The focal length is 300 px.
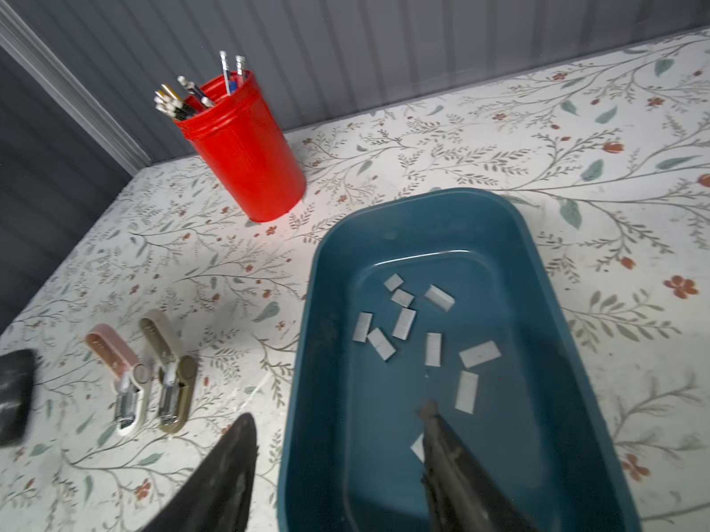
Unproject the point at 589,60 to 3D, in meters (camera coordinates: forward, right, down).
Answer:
(0.391, 0.297, -0.246)

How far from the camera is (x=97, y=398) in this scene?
34.1 centimetres

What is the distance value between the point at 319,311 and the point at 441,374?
10.6 centimetres

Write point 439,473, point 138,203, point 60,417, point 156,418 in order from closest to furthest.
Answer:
point 439,473 < point 156,418 < point 60,417 < point 138,203

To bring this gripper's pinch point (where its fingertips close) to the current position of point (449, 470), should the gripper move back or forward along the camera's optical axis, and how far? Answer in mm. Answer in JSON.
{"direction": "back", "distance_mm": 22}

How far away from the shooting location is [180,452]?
272mm

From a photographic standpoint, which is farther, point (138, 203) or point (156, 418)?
point (138, 203)

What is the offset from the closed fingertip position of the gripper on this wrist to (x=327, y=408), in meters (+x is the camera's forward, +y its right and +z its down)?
(0.132, -0.015, 0.053)

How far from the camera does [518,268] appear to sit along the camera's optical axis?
22.2 cm

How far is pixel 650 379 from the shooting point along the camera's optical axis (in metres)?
0.200

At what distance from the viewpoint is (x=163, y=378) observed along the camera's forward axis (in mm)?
301

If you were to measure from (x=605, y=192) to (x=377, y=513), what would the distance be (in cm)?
31.4

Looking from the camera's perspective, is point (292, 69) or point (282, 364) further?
point (292, 69)

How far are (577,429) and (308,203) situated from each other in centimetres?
35.5

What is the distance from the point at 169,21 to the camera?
1.601ft

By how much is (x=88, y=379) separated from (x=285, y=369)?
284 millimetres

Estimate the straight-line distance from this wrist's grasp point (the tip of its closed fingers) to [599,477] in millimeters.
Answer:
129

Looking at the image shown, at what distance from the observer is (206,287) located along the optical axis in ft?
1.273

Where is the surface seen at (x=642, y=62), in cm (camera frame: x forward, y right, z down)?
(35.8, 33.1, -22.0)

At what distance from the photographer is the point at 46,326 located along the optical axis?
46.5 cm

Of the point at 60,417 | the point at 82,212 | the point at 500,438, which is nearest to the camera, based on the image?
the point at 500,438

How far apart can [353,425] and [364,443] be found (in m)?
0.015

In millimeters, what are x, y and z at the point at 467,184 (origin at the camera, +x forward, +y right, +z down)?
(343, 126, -87)

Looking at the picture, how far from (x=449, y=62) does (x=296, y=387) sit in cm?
49.4

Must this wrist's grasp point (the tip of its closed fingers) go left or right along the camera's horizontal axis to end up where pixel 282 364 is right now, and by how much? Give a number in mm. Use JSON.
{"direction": "left", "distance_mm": 66}

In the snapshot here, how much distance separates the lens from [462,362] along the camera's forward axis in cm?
23.6

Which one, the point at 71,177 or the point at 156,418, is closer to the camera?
the point at 156,418
